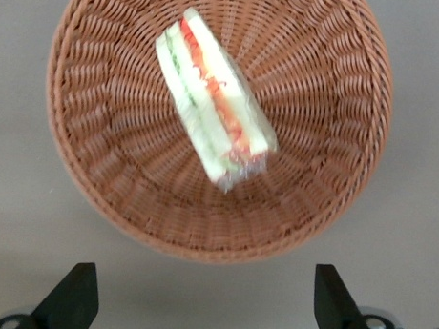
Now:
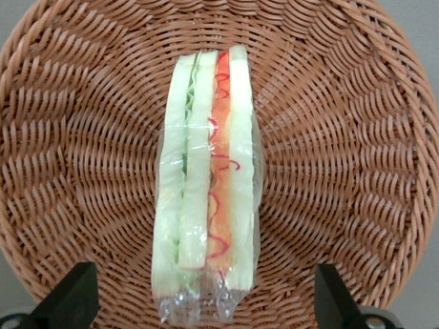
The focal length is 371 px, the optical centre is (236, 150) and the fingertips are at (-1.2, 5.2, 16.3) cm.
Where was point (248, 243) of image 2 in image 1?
[253, 123]
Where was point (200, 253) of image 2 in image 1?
[226, 143]
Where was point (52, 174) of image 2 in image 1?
[121, 167]
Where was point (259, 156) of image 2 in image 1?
[238, 72]
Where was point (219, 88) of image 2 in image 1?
[190, 44]
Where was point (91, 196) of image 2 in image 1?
[154, 170]
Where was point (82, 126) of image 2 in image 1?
[122, 125]
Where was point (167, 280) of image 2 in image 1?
[217, 170]
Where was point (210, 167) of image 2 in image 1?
[208, 94]
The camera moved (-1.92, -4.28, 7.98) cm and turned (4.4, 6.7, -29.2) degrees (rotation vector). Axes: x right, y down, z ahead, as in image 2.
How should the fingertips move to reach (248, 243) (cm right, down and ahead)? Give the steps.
In image 1: (253, 123)
Lens distortion: small
With the camera's turn undone = (253, 123) rotated by (-4.4, -6.7, 29.2) degrees = (215, 151)
Parallax in y = 151 - 243 = -92 px
Pixels from centre = 151 - 150 = 1 px
Depth = (focal length * move down - pixels from centre * move ahead) / parallax = (371 * (-4.28) - 1 * 7.98) / (-92) = (-1587.88 - 7.98) / (-92) = -1595.86 / (-92) = 17.3 cm
Right of the camera = (x - centre x) * depth / focal length = (248 - 236) * 17.3 / 371 = 0.6 cm
Down from the camera = (y - centre y) * depth / focal length = (243 - 150) * 17.3 / 371 = 4.3 cm
From the fingertips = (right, down, depth) - fingertips = (0.6, 4.3, 17.3) - (-1.2, 5.2, 16.3) = (1.8, -0.9, 1.0) cm
Between the fingers? maybe
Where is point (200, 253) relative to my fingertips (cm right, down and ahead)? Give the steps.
In image 1: (226, 143)
Lens distortion: small
With the camera's turn undone = (226, 143) rotated by (-4.4, -6.7, 29.2) degrees = (182, 155)
Parallax in y = 155 - 253 = -98 px
Pixels from centre = 155 - 150 = 5 px
Depth = (focal length * move down - pixels from centre * move ahead) / parallax = (371 * (-4.28) - 5 * 7.98) / (-98) = (-1587.88 - 39.9) / (-98) = -1627.78 / (-98) = 16.6 cm
Right of the camera = (x - centre x) * depth / focal length = (200 - 236) * 16.6 / 371 = -1.6 cm
Down from the camera = (y - centre y) * depth / focal length = (253 - 150) * 16.6 / 371 = 4.6 cm
From the fingertips = (right, down, depth) - fingertips = (-1.6, 4.6, 16.6) - (-1.2, 5.2, 16.3) = (-0.4, -0.6, 0.3) cm
Between the fingers? yes
